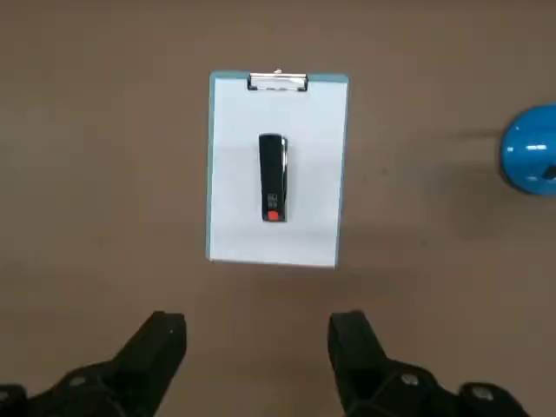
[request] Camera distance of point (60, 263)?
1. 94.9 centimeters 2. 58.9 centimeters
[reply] 2. 58.9 centimeters
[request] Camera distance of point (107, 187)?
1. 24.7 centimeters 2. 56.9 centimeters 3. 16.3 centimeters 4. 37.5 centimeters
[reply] 2. 56.9 centimeters
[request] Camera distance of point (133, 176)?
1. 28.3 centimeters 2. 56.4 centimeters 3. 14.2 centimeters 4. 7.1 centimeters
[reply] 2. 56.4 centimeters
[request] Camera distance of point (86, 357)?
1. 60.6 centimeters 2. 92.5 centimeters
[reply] 1. 60.6 centimeters
